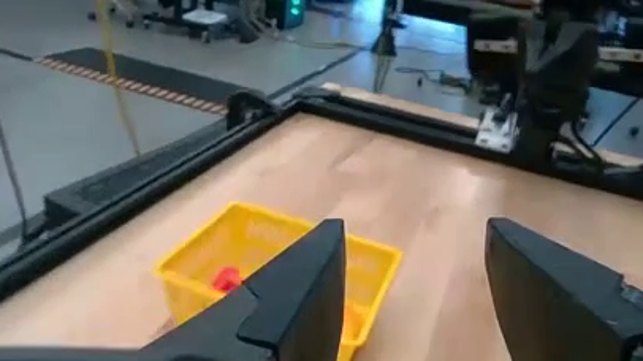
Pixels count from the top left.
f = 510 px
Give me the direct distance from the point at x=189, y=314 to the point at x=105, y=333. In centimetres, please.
roughly 7 centimetres
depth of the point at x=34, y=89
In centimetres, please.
roughly 295 centimetres
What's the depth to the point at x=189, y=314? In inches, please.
roughly 14 inches
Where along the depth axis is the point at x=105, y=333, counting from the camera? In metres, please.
roughly 0.38 metres
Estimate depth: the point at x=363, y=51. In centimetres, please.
roughly 445 centimetres
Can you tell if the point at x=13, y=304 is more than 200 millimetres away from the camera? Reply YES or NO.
YES
